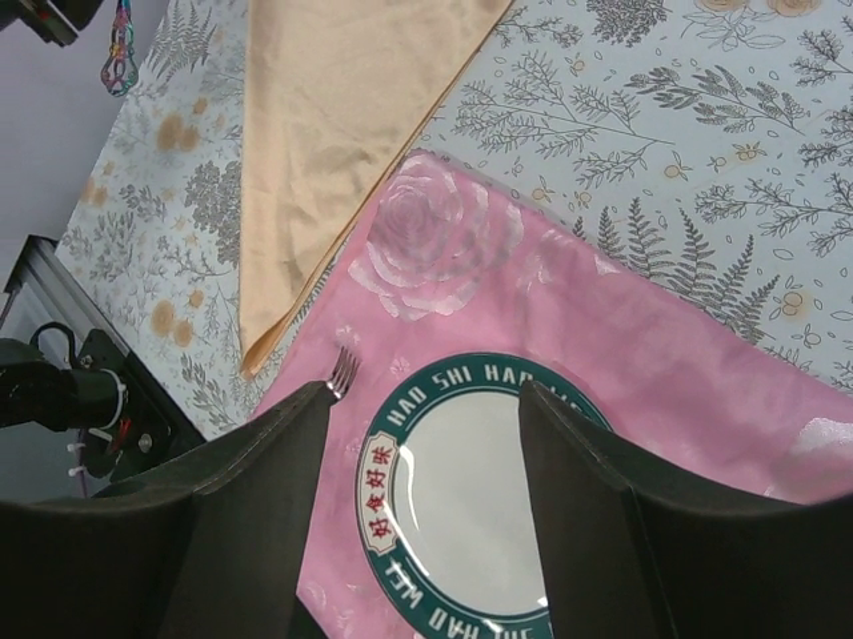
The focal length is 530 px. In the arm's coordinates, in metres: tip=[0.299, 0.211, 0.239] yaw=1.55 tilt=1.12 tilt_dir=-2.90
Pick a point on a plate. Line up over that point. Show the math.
Plate: pixel (443, 502)
Spot straight below the gripper: (587, 408)
Error right in the image ≈ -0.103 m
Error up in the image ≈ -0.064 m
Image right, in the arm's axes = (cos(yaw), sin(yaw)) = (cos(1.55), sin(1.55)) = (0.021, 1.000)
Image up, in the arm's axes = (-sin(yaw), cos(yaw)) = (-1.000, 0.021)
Move = error right × image right + error up × image up = -0.103 × (0.021, 1.000) + (-0.064) × (-1.000, 0.021) = (0.062, -0.104) m
Target = tip + move = (0.299, 0.211) + (0.062, -0.104) = (0.361, 0.107) m
Distance to move = √(0.062² + (-0.104)²) = 0.121 m
Lined up already (within 0.02 m)? 0.121 ≥ 0.02, so no
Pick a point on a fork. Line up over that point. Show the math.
Fork: pixel (348, 365)
Spot straight below the gripper: (587, 408)
Error right in the image ≈ -0.189 m
Error up in the image ≈ 0.038 m
Image right, in the arm's axes = (cos(yaw), sin(yaw)) = (cos(1.55), sin(1.55)) = (0.021, 1.000)
Image up, in the arm's axes = (-sin(yaw), cos(yaw)) = (-1.000, 0.021)
Move = error right × image right + error up × image up = -0.189 × (0.021, 1.000) + 0.038 × (-1.000, 0.021) = (-0.042, -0.188) m
Target = tip + move = (0.299, 0.211) + (-0.042, -0.188) = (0.257, 0.023) m
Distance to move = √((-0.042)² + (-0.188)²) = 0.193 m
Lined up already (within 0.02 m)? 0.193 ≥ 0.02, so no
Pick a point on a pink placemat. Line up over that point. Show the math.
Pink placemat: pixel (448, 269)
Spot straight below the gripper: (587, 408)
Error right in the image ≈ -0.093 m
Error up in the image ≈ 0.104 m
Image right, in the arm's axes = (cos(yaw), sin(yaw)) = (cos(1.55), sin(1.55)) = (0.021, 1.000)
Image up, in the arm's axes = (-sin(yaw), cos(yaw)) = (-1.000, 0.021)
Move = error right × image right + error up × image up = -0.093 × (0.021, 1.000) + 0.104 × (-1.000, 0.021) = (-0.106, -0.091) m
Target = tip + move = (0.299, 0.211) + (-0.106, -0.091) = (0.193, 0.120) m
Distance to move = √((-0.106)² + (-0.091)²) = 0.140 m
Lined up already (within 0.02 m)? 0.140 ≥ 0.02, so no
